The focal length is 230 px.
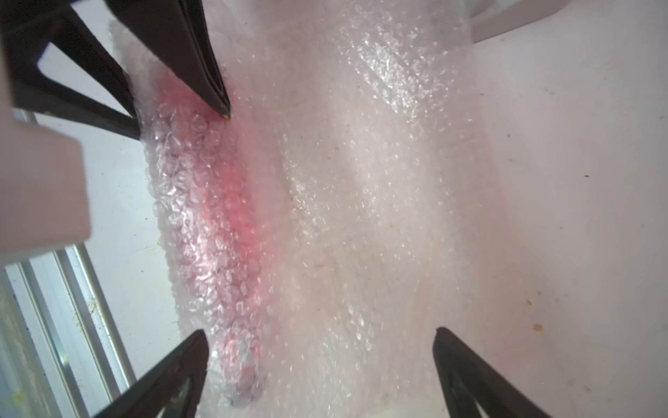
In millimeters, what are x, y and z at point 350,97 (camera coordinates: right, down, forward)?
(21, -87, 196)

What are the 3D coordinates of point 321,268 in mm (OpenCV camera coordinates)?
(-3, 47, 195)

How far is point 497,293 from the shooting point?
19.8cm

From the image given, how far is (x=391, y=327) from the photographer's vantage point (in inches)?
7.73

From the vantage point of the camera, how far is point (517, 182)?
0.655 feet

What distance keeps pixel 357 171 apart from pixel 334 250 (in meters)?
0.06

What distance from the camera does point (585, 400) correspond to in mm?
199

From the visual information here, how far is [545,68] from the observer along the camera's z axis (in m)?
0.20

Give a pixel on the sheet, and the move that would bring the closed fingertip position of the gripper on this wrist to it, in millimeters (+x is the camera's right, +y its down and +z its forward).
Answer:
[361, 188], offset (30, -67, 101)

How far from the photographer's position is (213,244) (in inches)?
5.63

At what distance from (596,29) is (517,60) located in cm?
7.6

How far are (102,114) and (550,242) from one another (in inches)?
12.88

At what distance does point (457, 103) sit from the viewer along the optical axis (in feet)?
0.65

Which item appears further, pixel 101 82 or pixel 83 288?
pixel 83 288

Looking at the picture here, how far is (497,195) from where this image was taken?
199 millimetres

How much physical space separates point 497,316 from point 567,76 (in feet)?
0.66
